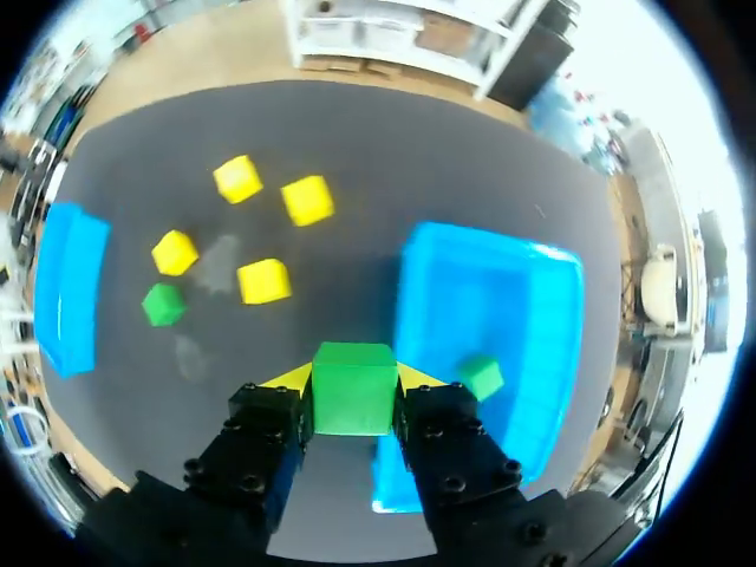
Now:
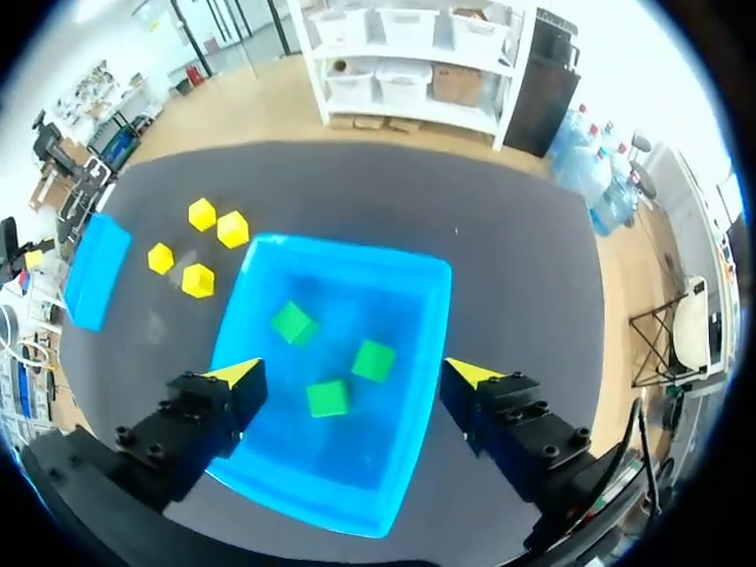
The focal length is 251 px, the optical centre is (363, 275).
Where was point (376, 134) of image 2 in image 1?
[354, 76]
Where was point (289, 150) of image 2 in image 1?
[348, 95]
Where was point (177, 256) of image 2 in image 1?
[201, 247]
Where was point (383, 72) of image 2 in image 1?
[369, 16]
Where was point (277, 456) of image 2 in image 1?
hidden
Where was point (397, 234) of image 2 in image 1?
[502, 214]
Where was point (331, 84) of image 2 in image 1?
[309, 25]
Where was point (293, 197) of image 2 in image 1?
[380, 159]
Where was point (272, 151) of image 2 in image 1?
[320, 94]
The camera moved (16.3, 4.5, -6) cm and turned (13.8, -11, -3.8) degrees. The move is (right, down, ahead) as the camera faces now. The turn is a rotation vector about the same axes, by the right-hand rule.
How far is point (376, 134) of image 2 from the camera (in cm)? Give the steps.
Match in image 1: (354, 76)
Lens distortion: too large to triangulate
Estimated depth ~ 134.0 cm
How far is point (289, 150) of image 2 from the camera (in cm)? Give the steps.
Match in image 1: (348, 95)
Lens distortion: too large to triangulate
Estimated depth ~ 34.9 cm
